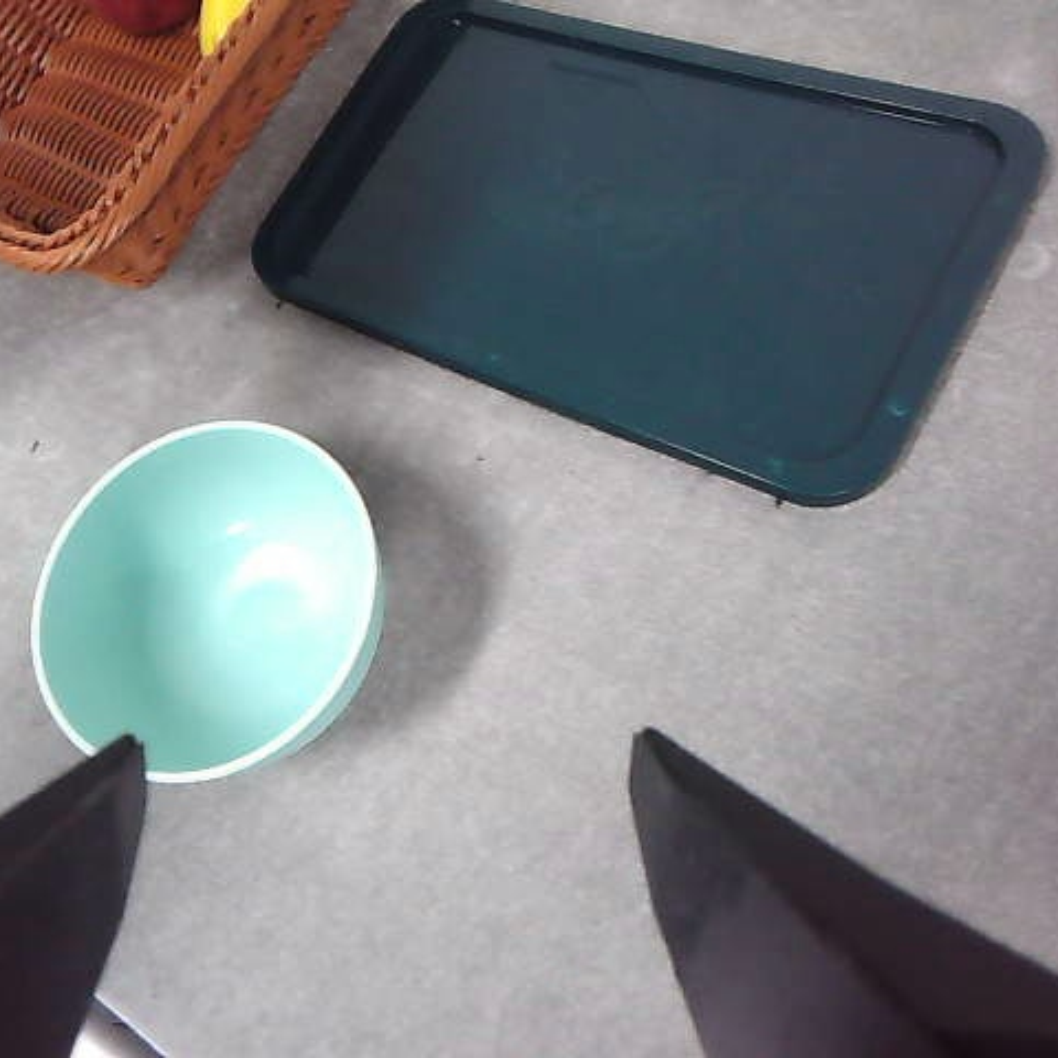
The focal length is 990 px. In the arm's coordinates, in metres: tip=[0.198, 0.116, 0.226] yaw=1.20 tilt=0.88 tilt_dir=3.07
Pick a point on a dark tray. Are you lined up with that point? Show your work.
Dark tray: at (655, 245)
Going straight down, the gripper lands at: (611, 918)
Error right in the image ≈ 0.039 m
Error up in the image ≈ 0.233 m
Image right, in the arm's axes = (cos(yaw), sin(yaw)) = (cos(1.20), sin(1.20)) = (0.362, 0.932)
Image up, in the arm's axes = (-sin(yaw), cos(yaw)) = (-0.932, 0.362)
Move = error right × image right + error up × image up = 0.039 × (0.362, 0.932) + 0.233 × (-0.932, 0.362) = (-0.203, 0.121) m
Goal = tip + move = (0.198, 0.116) + (-0.203, 0.121) = (-0.005, 0.237) m
Length of the move = √((-0.203)² + 0.121²) = 0.236 m
Lined up (within 0.02 m)? 0.236 ≥ 0.02, so no
